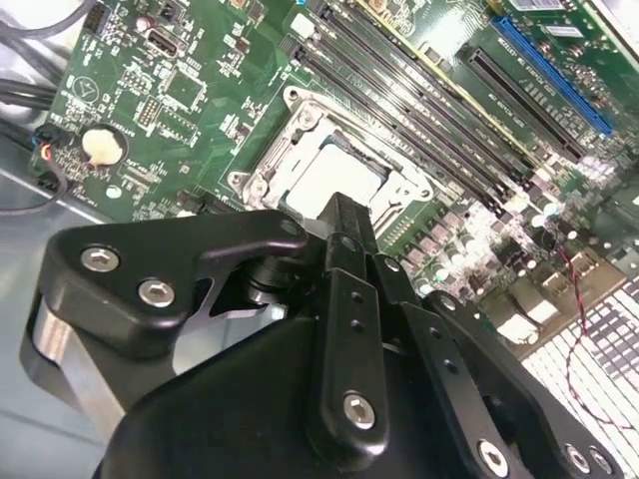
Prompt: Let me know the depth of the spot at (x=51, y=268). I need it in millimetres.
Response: Approximately 67 millimetres.

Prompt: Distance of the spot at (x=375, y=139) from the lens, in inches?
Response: Around 8.5 inches.

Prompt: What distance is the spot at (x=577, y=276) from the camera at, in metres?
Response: Looks like 0.251 metres.

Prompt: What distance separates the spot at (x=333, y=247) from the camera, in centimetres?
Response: Maybe 11.4 centimetres.

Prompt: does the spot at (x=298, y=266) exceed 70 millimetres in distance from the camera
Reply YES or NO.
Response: YES

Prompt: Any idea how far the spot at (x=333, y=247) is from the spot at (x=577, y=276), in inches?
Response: It comes to 8.4 inches.

